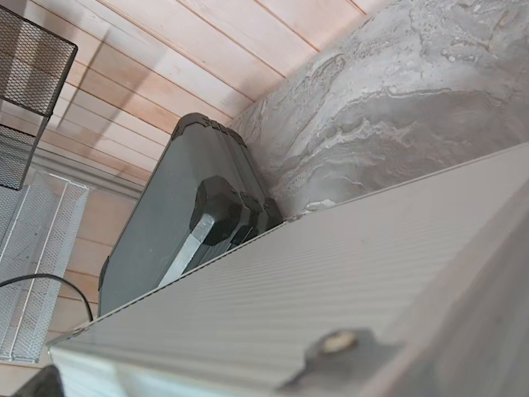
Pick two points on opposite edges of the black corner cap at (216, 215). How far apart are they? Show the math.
Physical size: about 6.3 cm
Endpoints: (209, 244), (225, 179)
Size in the image = sqrt((225 - 209)^2 + (244 - 179)^2) = 67 px
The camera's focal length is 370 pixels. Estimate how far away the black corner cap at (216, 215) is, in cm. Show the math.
Distance from the camera = focal length * physical size / size in the image = 370 * 6.3 / 67 = 34.8 cm
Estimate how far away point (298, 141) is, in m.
0.450
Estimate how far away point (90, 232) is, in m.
0.838
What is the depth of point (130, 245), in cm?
53.8
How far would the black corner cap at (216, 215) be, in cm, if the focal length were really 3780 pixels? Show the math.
Distance from the camera = focal length * physical size / size in the image = 3780 * 6.3 / 67 = 355.4 cm
